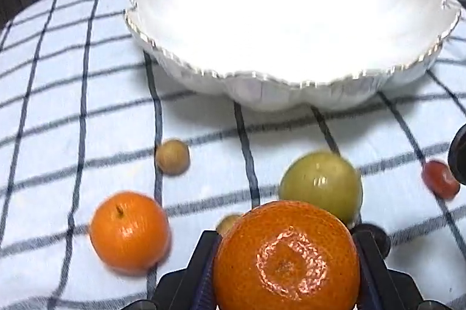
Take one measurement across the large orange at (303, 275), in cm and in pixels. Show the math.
Real size ≈ 4.0 cm
Opposite edges: (213, 275), (359, 275)
Apparent size = 359 - 213 = 146 px
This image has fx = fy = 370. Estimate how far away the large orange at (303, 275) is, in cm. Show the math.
Distance = focal length * real size / apparent size = 370 * 4.0 / 146 = 10.1 cm
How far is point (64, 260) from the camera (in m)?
0.195
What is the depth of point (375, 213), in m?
0.229
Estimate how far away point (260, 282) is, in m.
0.091
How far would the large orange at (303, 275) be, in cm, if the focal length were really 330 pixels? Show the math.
Distance = focal length * real size / apparent size = 330 * 4.0 / 146 = 9.0 cm
